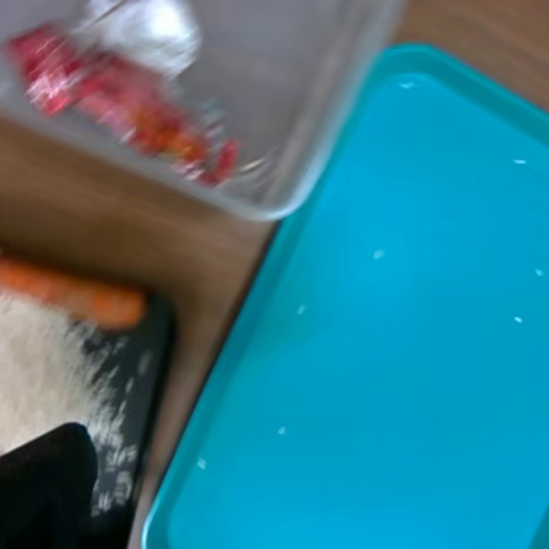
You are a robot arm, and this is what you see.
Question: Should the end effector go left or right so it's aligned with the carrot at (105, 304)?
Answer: Left, as far as I can tell.

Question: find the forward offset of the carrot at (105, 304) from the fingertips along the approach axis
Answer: I'd say 187 mm.

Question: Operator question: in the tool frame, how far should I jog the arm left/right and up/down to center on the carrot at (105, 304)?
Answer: It's 135 mm left and 73 mm down.

